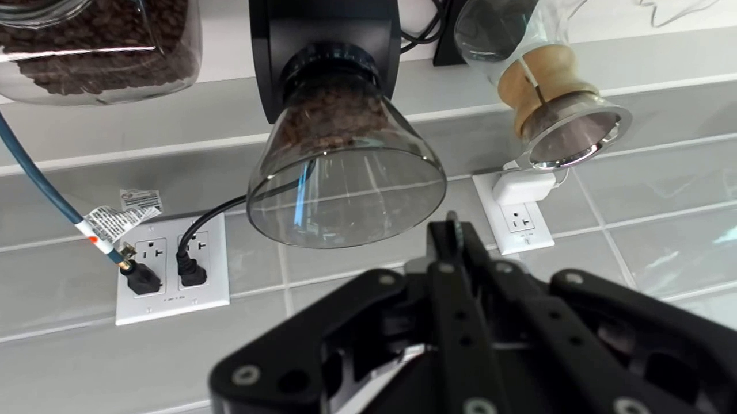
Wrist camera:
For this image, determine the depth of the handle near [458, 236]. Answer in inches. About 6.0 in.
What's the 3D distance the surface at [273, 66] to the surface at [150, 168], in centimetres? About 30.8 cm.
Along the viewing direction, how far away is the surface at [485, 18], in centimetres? About 53.2 cm.
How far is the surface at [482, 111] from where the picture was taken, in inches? About 24.2 in.
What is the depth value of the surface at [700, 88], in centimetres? About 66.2 cm.
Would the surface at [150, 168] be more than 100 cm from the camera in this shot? No.
